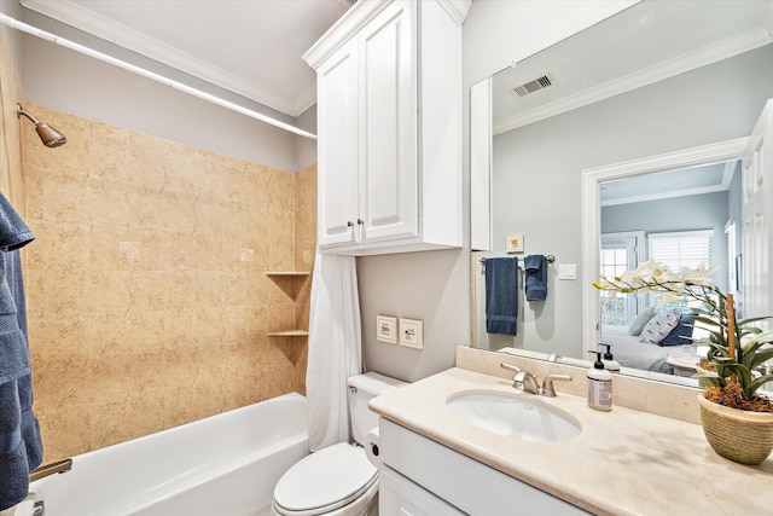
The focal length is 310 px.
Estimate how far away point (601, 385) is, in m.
0.902
